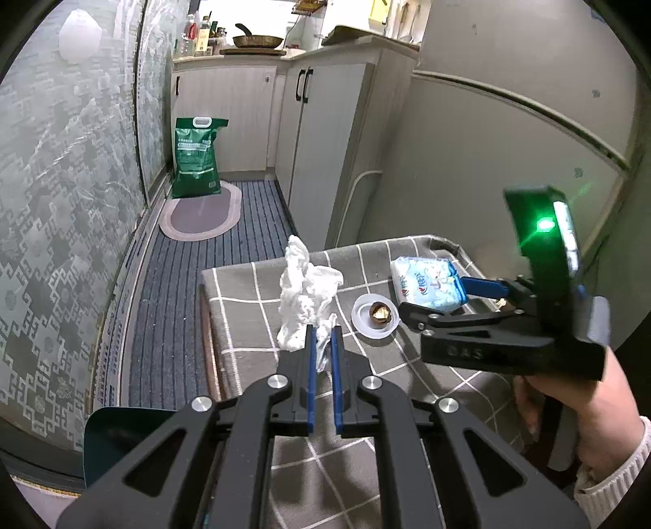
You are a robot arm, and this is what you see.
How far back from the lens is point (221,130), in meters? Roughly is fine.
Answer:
It's about 1.07 m away.
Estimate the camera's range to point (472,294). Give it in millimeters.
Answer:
I'd estimate 224 mm.
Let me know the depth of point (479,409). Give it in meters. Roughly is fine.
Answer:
0.14 m from the camera.
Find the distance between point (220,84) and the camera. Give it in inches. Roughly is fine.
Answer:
Around 35 in.
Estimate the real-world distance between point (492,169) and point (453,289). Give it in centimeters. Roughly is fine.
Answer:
About 17 cm apart.
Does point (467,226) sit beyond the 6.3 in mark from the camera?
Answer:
Yes.
